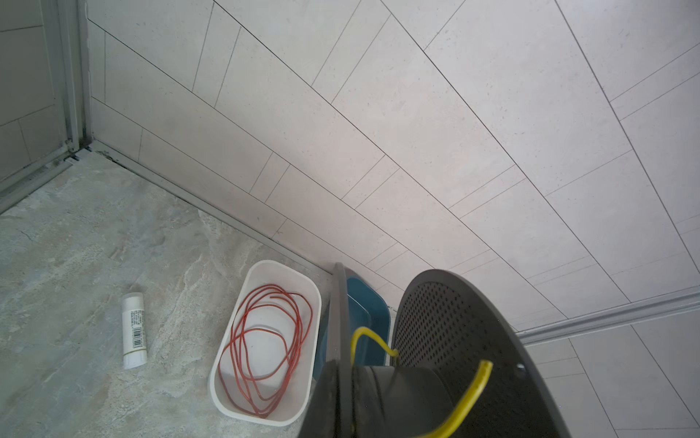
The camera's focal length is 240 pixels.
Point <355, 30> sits 0.319 metres from the camera.
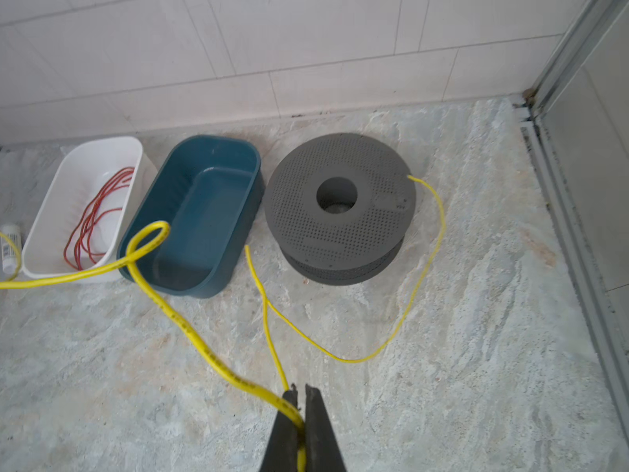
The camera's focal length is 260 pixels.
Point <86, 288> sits 0.425 metres from the camera.
